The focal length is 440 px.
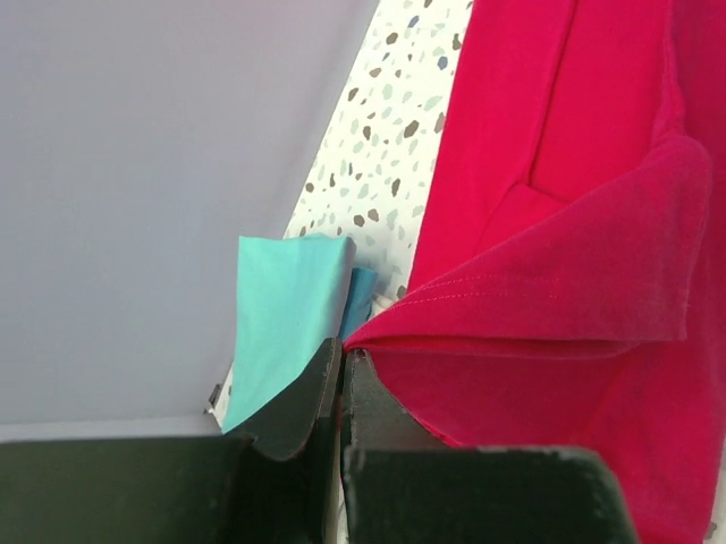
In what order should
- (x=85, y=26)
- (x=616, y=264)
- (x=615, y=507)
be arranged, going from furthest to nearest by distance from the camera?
(x=85, y=26) → (x=616, y=264) → (x=615, y=507)

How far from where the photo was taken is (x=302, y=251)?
461 mm

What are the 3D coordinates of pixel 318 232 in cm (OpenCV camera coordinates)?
(-6.5, -5.3, 54.9)

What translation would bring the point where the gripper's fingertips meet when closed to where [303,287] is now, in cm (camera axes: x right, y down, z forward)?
(-5.6, -1.3, 27.8)

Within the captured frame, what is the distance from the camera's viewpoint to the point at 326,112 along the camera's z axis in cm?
58.3

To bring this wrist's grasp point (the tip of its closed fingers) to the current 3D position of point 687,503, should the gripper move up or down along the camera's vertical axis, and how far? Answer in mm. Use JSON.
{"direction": "down", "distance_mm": 94}

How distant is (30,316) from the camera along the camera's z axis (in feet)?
1.647

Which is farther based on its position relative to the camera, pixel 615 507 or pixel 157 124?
pixel 157 124

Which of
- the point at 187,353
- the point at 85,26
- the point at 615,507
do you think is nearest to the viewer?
the point at 615,507

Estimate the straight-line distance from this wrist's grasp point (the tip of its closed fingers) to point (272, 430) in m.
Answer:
0.074

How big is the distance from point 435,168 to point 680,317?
24.6cm

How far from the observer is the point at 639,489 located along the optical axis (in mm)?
237

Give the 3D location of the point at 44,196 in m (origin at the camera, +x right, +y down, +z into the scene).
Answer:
(-0.342, -0.083, 0.459)

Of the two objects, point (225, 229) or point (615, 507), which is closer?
point (615, 507)

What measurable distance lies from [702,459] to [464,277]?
179 millimetres

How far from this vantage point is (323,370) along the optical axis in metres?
0.111

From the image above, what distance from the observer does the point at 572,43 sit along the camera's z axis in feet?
1.114

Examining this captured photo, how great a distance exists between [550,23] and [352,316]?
29.7 centimetres

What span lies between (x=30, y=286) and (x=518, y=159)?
20.77 inches

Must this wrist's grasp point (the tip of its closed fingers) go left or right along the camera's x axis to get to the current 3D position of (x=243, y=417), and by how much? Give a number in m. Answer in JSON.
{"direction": "left", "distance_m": 0.134}

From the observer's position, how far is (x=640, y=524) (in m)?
0.233

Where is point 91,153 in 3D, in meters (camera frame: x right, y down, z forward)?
(-0.296, -0.130, 0.465)

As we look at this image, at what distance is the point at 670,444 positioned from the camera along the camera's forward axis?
9.27 inches

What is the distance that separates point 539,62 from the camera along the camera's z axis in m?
0.356

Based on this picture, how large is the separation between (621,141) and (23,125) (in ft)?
1.726

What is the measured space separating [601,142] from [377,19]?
0.345 metres

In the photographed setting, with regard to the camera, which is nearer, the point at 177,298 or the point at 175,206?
the point at 175,206
